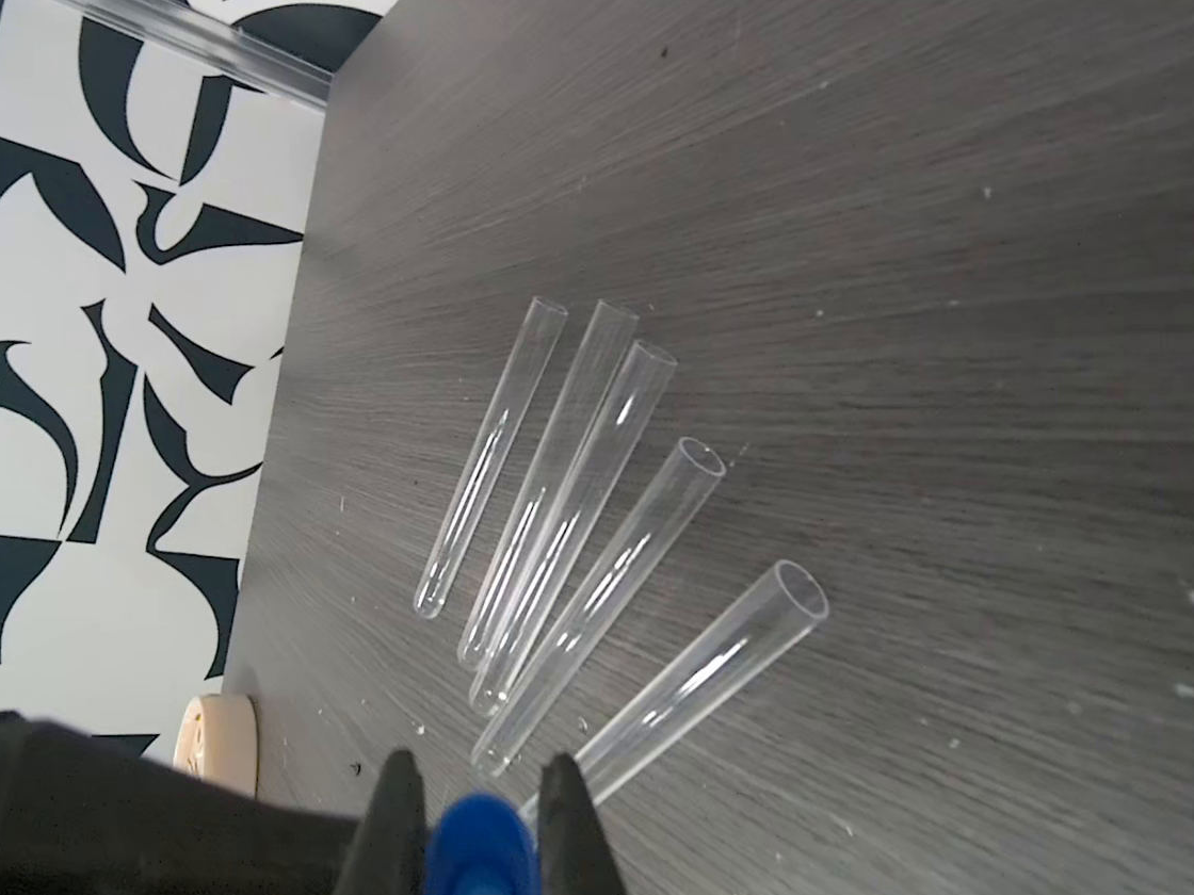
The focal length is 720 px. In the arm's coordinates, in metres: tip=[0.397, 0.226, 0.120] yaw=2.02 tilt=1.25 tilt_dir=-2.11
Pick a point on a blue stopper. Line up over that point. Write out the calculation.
Blue stopper: at (478, 888)
Where the gripper would land: (953, 780)
Error right in the image ≈ 0.006 m (measured in the arm's xy plane; from this camera angle, the point appears left of the landing spot)
Error up in the image ≈ -0.009 m
Image right, in the arm's axes = (cos(yaw), sin(yaw)) = (cos(2.02), sin(2.02)) = (-0.434, 0.901)
Image up, in the arm's axes = (-sin(yaw), cos(yaw)) = (-0.901, -0.434)
Move = error right × image right + error up × image up = 0.006 × (-0.434, 0.901) + (-0.009) × (-0.901, -0.434) = (0.006, 0.009) m
Target = tip + move = (0.397, 0.226) + (0.006, 0.009) = (0.403, 0.235) m
Length of the move = √(0.006² + 0.009²) = 0.011 m
Lined up to begin with (within 0.02 m)? 0.011 < 0.02, so yes
